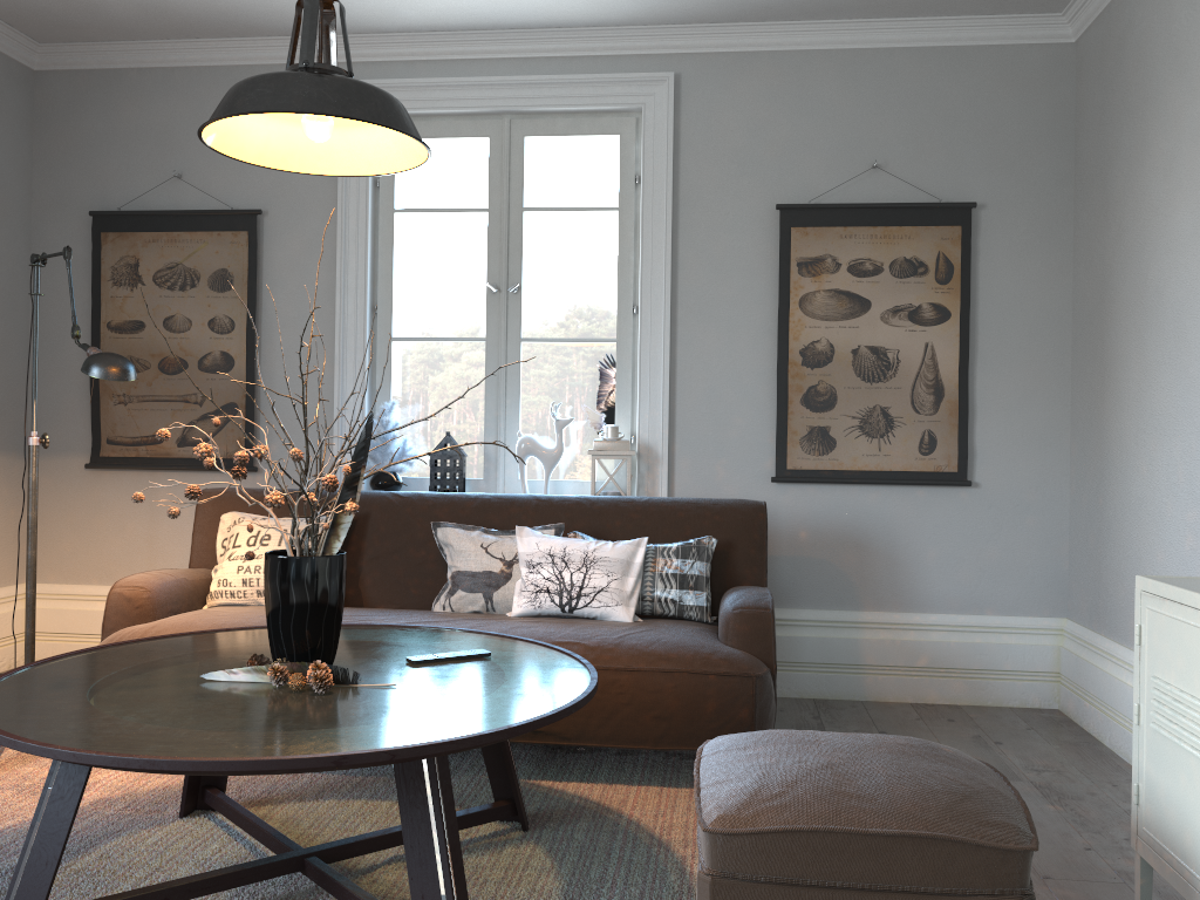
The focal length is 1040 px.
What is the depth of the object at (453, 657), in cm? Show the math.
Edges: (406, 662), (490, 653)
Real size ≈ 20.6 cm
Size in the image = √((490 − 406)² + (662 − 653)²) = 84 px
Distance = focal length × real size ÷ size in the image = 1040 × 20.6 ÷ 84 = 255.0 cm
